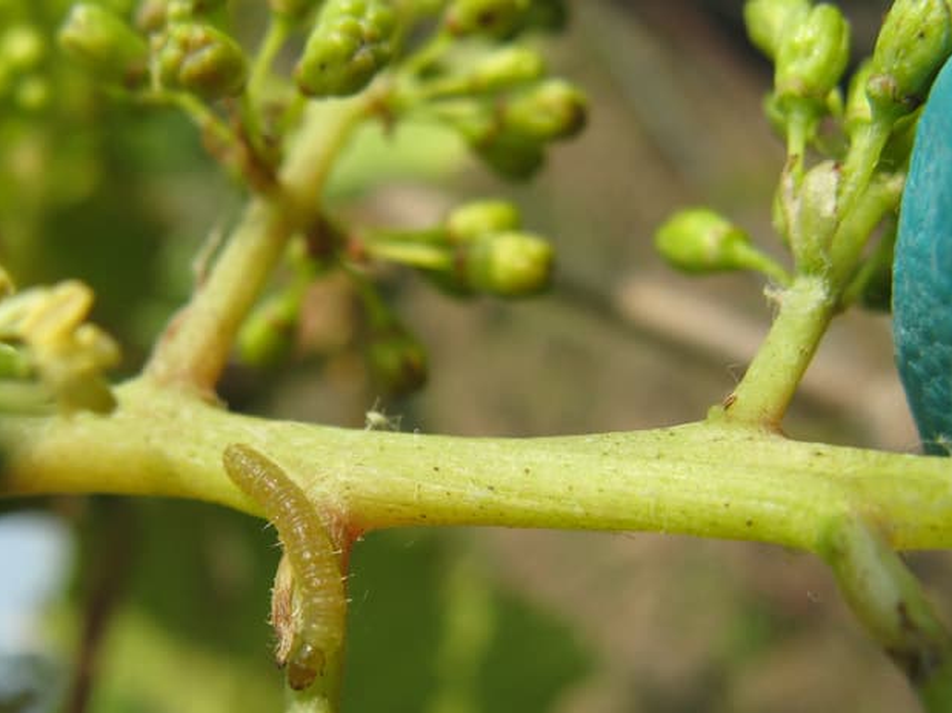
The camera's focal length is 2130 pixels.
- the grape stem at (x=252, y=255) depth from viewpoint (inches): 3.0
